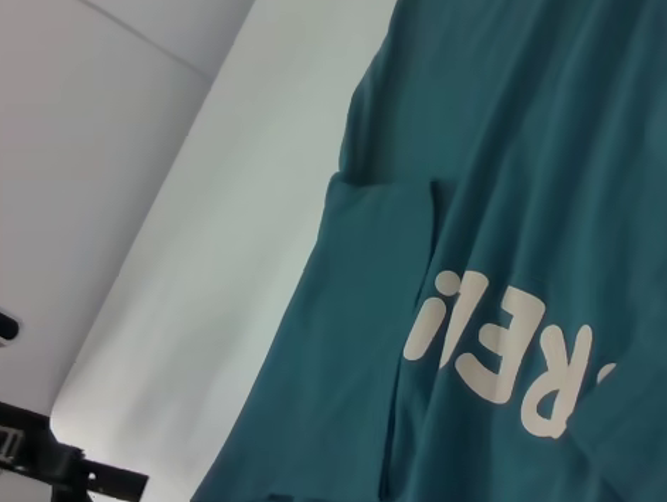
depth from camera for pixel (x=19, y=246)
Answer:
38.1 inches.
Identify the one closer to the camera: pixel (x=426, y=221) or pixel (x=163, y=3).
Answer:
Pixel (x=426, y=221).
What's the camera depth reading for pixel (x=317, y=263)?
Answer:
21.4 inches.
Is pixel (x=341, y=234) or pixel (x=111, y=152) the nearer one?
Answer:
Pixel (x=341, y=234).
